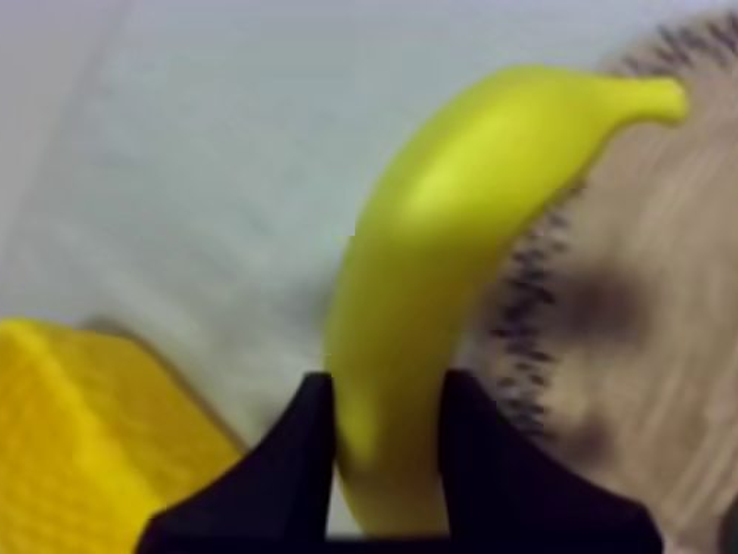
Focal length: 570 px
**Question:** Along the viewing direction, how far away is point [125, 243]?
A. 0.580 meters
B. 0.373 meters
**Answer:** B.

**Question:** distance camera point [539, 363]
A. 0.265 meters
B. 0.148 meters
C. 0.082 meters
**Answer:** A.

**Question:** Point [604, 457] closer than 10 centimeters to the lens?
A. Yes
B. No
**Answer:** B.

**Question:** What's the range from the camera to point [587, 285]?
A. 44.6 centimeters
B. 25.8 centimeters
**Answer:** B.

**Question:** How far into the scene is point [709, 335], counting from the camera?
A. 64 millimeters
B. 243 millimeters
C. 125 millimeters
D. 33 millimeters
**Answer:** B.

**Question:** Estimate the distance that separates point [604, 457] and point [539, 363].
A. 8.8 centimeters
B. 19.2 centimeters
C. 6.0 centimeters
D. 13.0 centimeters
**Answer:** C.

